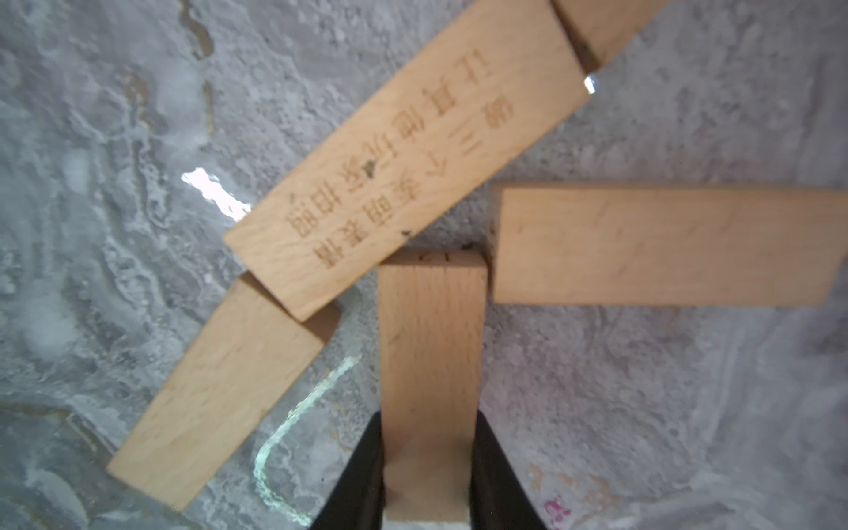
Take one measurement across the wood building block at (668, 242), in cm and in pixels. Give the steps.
True size ≈ 2.5 cm
Edge pixels: (668, 304), (669, 187)
Apparent size = √((669 - 668)² + (304 - 187)²) = 117 px
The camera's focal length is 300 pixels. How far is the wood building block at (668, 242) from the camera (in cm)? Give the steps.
Depth = focal length × true size / apparent size = 300 × 2.5 / 117 = 6.4 cm
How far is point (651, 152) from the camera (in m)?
0.071
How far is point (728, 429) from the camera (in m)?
0.098
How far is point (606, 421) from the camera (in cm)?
9.7
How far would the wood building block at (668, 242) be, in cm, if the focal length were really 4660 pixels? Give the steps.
Depth = focal length × true size / apparent size = 4660 × 2.5 / 117 = 99.6 cm
